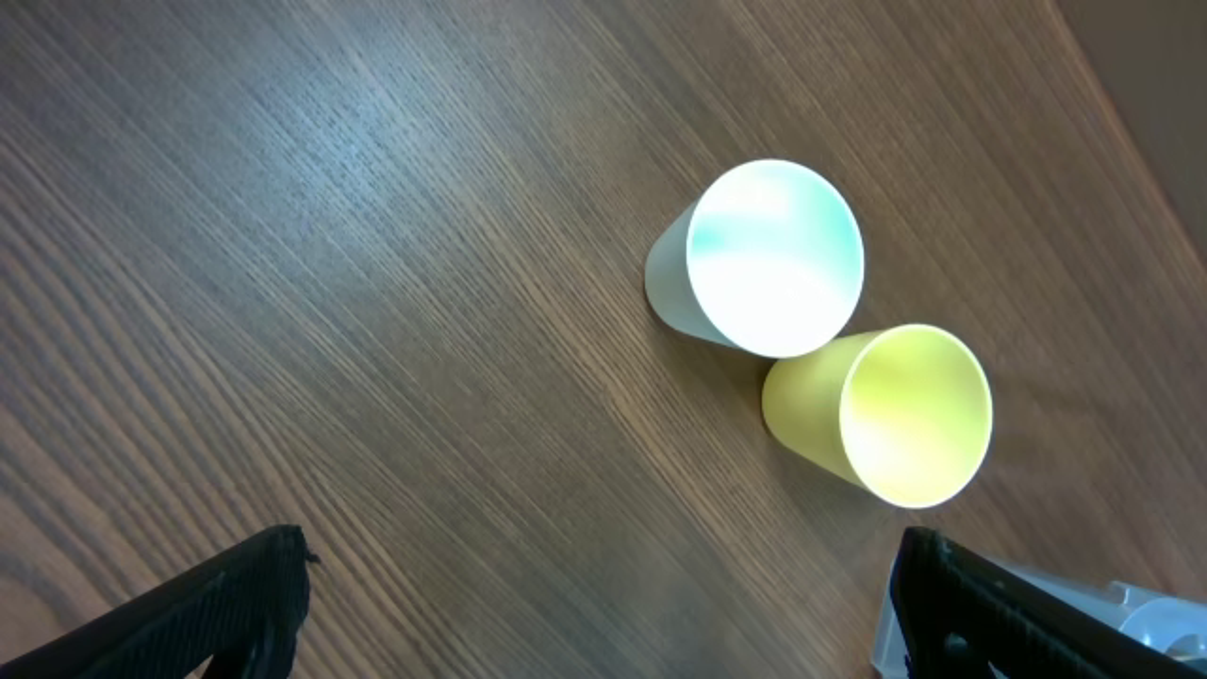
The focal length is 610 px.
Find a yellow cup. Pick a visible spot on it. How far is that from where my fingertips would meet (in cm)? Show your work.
Where the fingertips would meet: pixel (598, 556), depth ≈ 9.5 cm
Yellow cup: pixel (877, 404), depth ≈ 31.0 cm
Forward = object depth - fingertip depth = 31.0 - 9.5 = 21.5 cm
Right of the fingertips ≈ 14.0 cm
Down from the fingertips ≈ -0.1 cm
Distance = √(forward² + right² + down²) = √(21.5² + 14.0² + (-0.1)²) = 25.7 cm
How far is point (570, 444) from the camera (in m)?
0.301
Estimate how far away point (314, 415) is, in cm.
27.2
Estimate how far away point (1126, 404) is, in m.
0.394
